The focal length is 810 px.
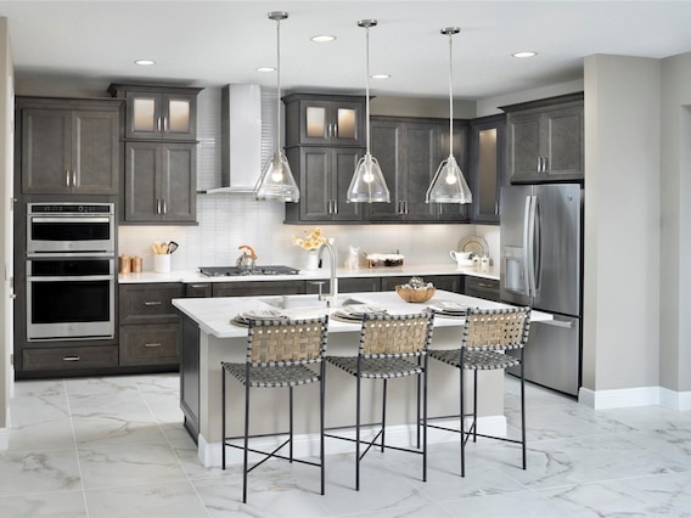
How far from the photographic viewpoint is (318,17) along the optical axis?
4.97 m

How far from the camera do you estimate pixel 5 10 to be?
4.79 metres

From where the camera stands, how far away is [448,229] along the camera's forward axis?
877cm

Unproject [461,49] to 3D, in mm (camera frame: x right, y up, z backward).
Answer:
(841, 1519, -5886)

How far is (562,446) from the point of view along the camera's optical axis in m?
5.10

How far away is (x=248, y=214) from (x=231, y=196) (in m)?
0.24

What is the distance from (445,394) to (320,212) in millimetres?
3024

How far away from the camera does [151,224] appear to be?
735 centimetres

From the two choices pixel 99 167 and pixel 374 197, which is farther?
pixel 99 167

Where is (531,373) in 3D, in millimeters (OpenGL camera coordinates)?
(1569, -972, -6874)

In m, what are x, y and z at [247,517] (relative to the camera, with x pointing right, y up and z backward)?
(-0.47, -1.24, -3.92)

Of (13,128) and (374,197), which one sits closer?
(374,197)

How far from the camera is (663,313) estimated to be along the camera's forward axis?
20.5 feet

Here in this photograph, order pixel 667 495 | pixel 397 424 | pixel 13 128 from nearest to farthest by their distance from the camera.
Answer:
1. pixel 667 495
2. pixel 397 424
3. pixel 13 128

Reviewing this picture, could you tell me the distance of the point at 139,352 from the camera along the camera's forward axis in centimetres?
709

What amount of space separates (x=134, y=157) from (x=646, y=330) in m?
4.53

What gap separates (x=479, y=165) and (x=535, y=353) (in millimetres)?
2249

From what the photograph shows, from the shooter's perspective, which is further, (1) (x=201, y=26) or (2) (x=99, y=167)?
(2) (x=99, y=167)

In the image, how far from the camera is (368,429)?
199 inches

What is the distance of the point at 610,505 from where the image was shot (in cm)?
410

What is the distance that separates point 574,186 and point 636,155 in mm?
516

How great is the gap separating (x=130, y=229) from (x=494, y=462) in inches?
169

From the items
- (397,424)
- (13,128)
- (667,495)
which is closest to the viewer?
(667,495)
